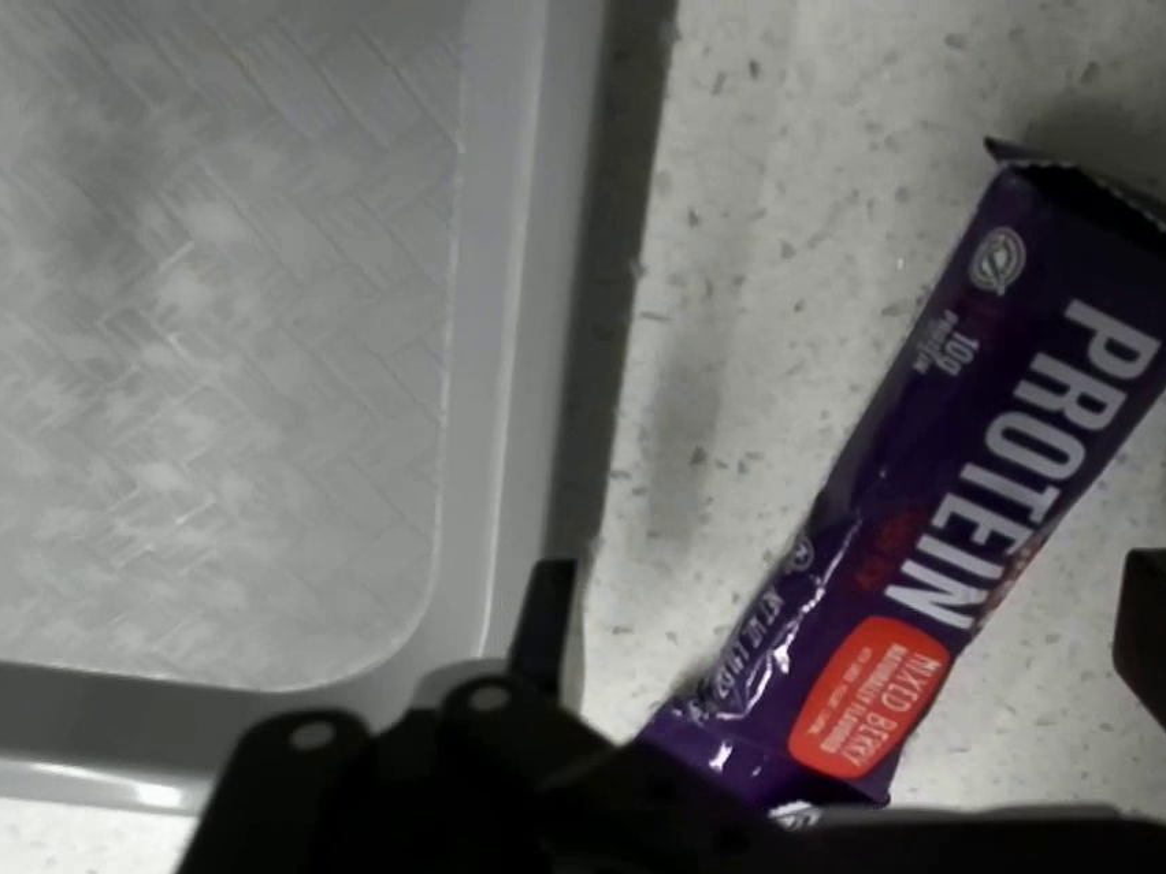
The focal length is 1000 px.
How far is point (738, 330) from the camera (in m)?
0.168
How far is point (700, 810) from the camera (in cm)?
8.7
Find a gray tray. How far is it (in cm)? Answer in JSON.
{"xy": [182, 227], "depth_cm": 15.8}
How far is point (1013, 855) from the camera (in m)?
0.089
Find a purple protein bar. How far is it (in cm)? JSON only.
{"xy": [1095, 278], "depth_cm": 14.4}
